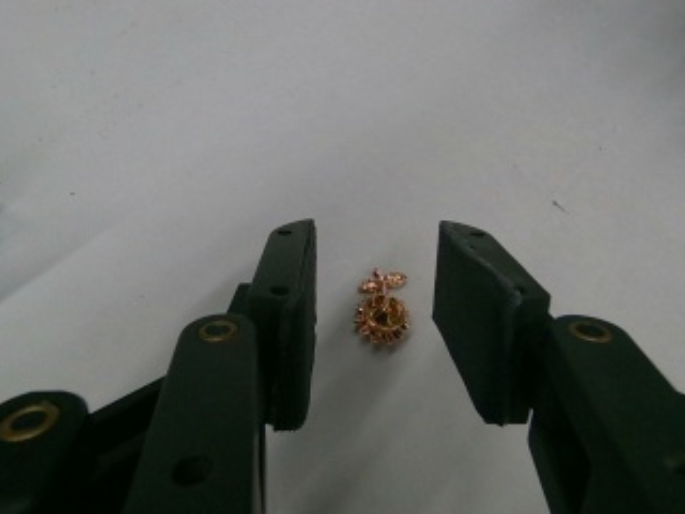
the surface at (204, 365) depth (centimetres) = 6.3
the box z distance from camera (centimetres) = not in the image
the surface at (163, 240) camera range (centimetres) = 13.0
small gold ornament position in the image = (379, 311)
